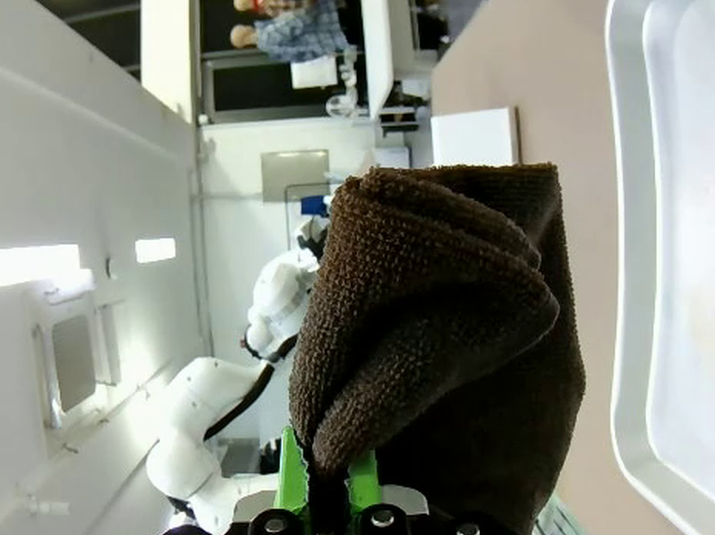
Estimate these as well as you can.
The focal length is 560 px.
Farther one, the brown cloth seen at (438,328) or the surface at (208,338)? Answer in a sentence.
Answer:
Between the brown cloth seen at (438,328) and the surface at (208,338), the object deeper in the scene is the surface at (208,338).
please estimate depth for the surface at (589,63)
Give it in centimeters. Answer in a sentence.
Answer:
The depth of the surface at (589,63) is 44.7 centimeters.
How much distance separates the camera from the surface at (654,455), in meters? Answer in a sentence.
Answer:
The depth of the surface at (654,455) is 0.358 meters.
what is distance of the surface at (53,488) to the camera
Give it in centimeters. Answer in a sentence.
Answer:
Along the camera's viewing axis, the surface at (53,488) is 247.8 centimeters out.
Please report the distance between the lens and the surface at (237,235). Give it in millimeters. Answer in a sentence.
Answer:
The surface at (237,235) has a depth from the camera of 5842 millimeters.
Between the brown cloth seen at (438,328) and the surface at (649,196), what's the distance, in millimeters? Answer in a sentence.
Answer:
distance from the brown cloth seen at (438,328) to the surface at (649,196) is roughly 316 millimeters
